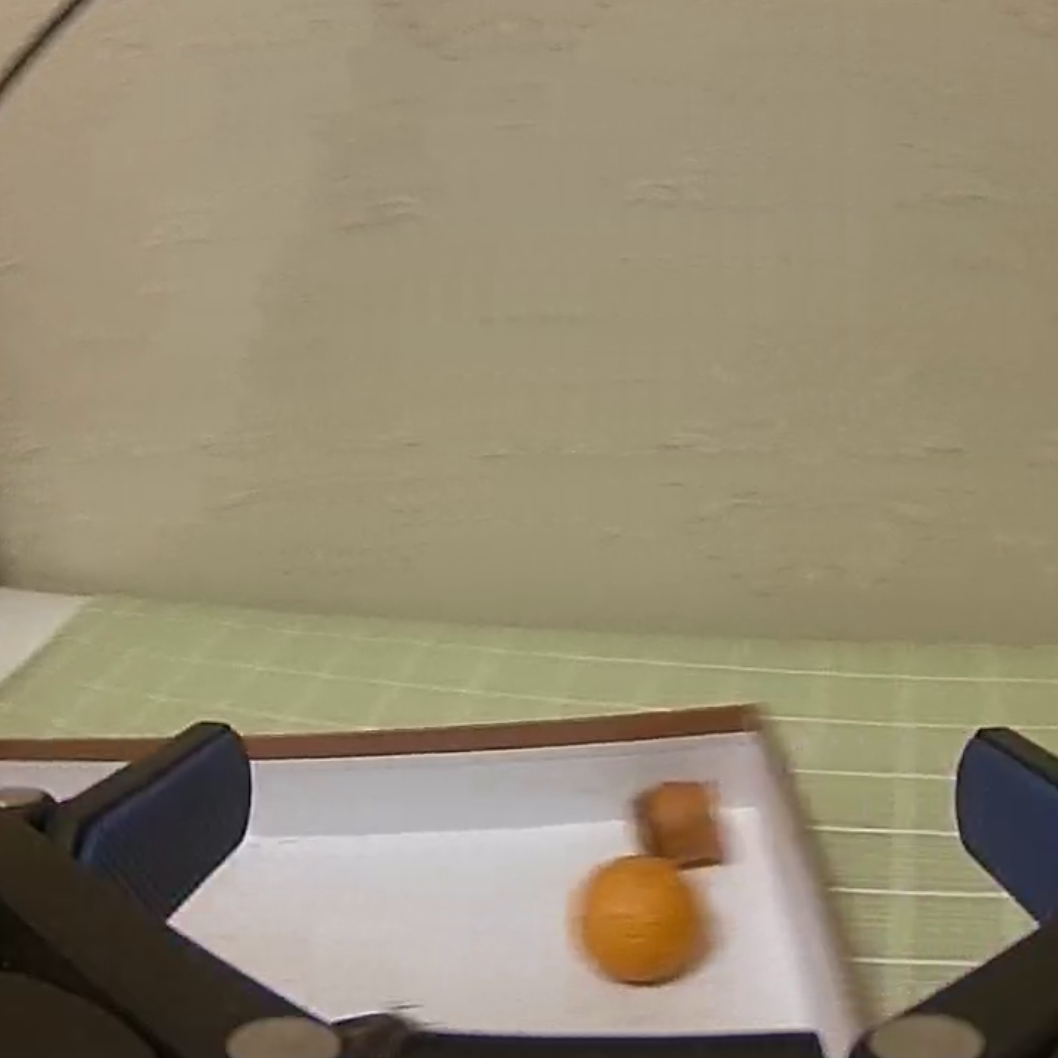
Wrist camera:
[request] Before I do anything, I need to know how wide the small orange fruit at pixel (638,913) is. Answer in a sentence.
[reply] My estimate is 3.8 centimeters.
